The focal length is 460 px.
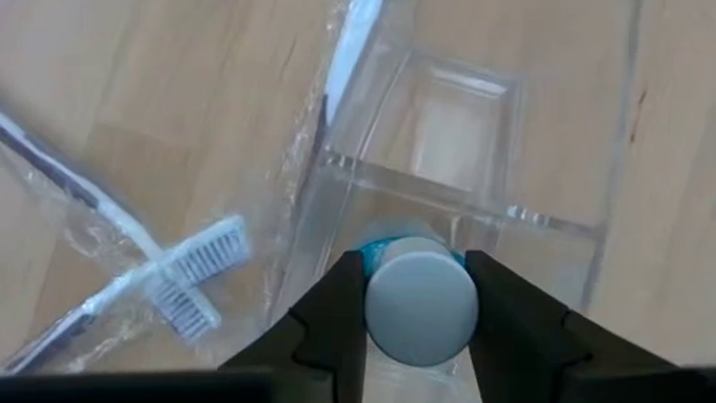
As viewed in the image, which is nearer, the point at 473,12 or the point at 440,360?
the point at 440,360

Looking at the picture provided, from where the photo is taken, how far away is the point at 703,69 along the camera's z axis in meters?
0.175

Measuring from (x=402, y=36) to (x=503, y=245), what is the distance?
9.0 cm

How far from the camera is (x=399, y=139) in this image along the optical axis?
179mm

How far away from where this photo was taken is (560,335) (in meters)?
0.066

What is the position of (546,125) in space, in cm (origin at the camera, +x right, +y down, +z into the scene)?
(7.4, -3.0, 17.7)

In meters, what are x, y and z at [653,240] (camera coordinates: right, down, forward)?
(0.115, 0.015, 0.176)

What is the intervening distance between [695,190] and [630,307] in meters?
0.052

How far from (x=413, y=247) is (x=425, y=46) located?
11.4cm

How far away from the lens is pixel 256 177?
0.181 metres

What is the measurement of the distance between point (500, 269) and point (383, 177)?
0.295ft

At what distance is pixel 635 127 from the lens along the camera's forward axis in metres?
0.176

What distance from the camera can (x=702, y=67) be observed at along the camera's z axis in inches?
6.87

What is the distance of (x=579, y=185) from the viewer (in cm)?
17.7

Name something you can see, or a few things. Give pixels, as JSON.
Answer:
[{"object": "clear holder", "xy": [493, 155]}]

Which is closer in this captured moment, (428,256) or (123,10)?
(428,256)

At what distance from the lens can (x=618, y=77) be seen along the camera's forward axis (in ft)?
0.577
